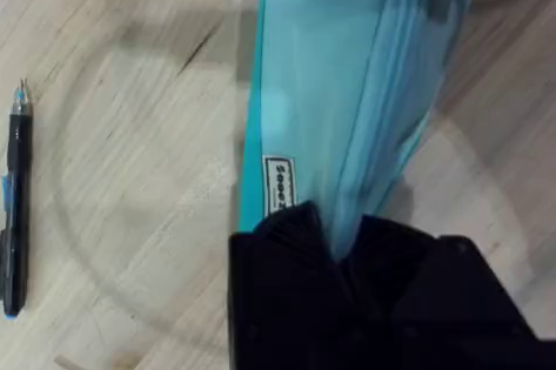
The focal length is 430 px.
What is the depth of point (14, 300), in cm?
27.0
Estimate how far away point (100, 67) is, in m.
0.251
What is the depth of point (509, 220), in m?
0.254
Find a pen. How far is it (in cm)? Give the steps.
Position in the image: (14, 235)
Endpoints: (9, 317), (22, 79)
Size in pixels = √((22 - 9)² + (317 - 79)²) = 238 px
Actual size ≈ 14.8 cm
Depth = focal length × actual size / size in pixels = 430 × 14.8 / 238 = 26.7 cm
